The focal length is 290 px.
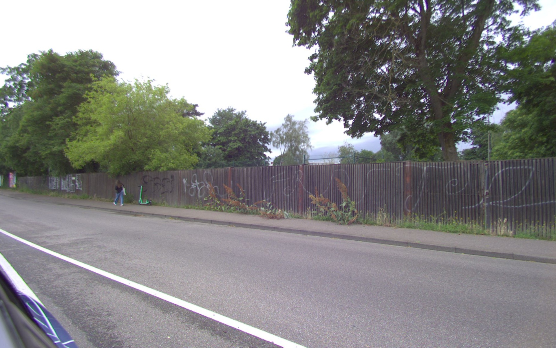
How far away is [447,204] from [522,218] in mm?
1713

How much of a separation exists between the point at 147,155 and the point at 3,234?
10063 millimetres

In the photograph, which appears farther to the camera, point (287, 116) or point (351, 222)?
point (287, 116)

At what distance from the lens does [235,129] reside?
219 ft

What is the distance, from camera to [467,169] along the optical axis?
8225 mm

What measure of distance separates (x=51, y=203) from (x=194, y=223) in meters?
16.4

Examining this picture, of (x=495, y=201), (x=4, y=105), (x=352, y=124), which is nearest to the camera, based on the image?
(x=495, y=201)

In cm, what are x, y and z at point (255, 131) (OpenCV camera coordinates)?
(-443, -968, 6987)

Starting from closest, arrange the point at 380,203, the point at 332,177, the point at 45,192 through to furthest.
the point at 380,203, the point at 332,177, the point at 45,192

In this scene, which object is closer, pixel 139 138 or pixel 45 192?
pixel 139 138

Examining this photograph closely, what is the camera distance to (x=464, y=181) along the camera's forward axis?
8262 millimetres

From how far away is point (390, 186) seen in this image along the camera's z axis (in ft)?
31.5

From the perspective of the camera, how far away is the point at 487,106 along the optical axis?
500 inches

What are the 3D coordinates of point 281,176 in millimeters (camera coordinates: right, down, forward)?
(304, 141, 12185)

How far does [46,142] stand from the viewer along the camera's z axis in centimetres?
2176

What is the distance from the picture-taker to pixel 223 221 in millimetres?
10768

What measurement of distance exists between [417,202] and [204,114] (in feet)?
236

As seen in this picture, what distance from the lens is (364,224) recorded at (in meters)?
9.68

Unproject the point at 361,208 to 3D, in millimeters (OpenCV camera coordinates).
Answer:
(3080, 1204, 10158)

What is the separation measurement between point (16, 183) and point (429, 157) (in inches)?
2045

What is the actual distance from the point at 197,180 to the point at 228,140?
175 ft

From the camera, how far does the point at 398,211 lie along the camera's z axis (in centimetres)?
943
